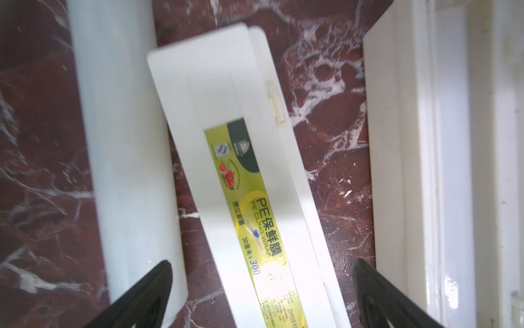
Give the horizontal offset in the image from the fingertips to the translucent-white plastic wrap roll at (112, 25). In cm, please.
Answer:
13.0 to the left
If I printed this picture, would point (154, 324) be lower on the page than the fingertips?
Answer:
yes
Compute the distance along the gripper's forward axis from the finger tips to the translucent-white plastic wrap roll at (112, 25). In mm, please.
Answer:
131
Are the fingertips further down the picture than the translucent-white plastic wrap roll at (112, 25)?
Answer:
yes
